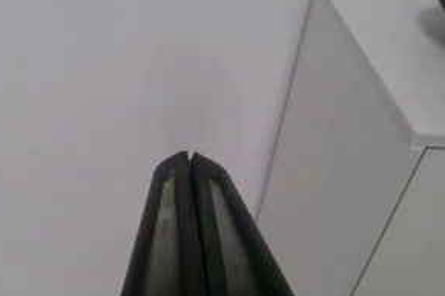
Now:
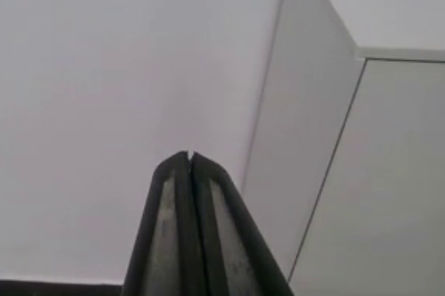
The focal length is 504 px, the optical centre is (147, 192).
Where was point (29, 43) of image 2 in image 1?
[11, 86]
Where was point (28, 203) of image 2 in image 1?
[13, 252]
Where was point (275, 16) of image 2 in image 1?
[291, 57]
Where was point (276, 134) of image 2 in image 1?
[293, 193]
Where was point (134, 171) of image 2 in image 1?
[130, 220]
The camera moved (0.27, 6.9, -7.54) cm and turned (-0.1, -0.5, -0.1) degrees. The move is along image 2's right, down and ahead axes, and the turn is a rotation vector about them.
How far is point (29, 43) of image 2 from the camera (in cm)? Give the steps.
Same point in image 1: (11, 86)
Lens distortion: small
Corrected for the turn = (11, 86) rotated by (0.1, 0.5, 0.1) degrees = (16, 85)
Shift in y = 85 − 43 = 42 px
Pixels from centre = 85 − 192 = -107 px
Depth = (focal length × move down − pixels from centre × move ahead) / shift = (504 × 6.9 − (-107) × (-7.54)) / 42 = (3477.6 − 806.78) / 42 = 2670.82 / 42 = 63.6 cm
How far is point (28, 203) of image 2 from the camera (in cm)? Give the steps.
Same point in image 1: (13, 252)
Lens distortion: small
Corrected for the turn = (13, 252) rotated by (0.1, 0.5, 0.1) degrees = (18, 251)
Shift in y = 251 − 203 = 48 px
Pixels from centre = 251 − 192 = 59 px
Depth = (focal length × move down − pixels from centre × move ahead) / shift = (504 × 6.9 − 59 × (-7.54)) / 48 = (3477.6 − (-444.86)) / 48 = 3922.46 / 48 = 81.7 cm
